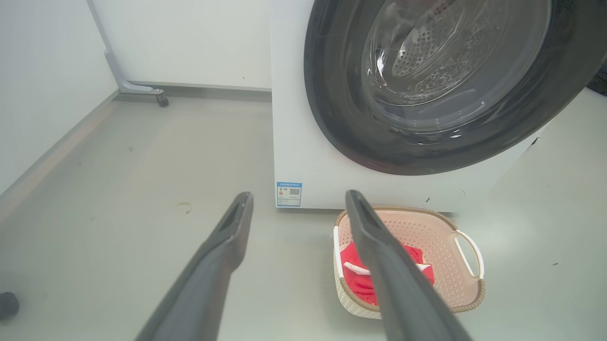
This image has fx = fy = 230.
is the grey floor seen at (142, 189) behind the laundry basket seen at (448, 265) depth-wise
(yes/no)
Yes.
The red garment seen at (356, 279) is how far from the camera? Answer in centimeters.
55.7 centimeters.
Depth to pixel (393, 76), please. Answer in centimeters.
43.5 centimeters.
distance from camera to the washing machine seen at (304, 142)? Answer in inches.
20.2 inches.
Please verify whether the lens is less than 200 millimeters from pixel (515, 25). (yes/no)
No.
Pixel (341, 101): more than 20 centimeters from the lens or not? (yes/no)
Yes.
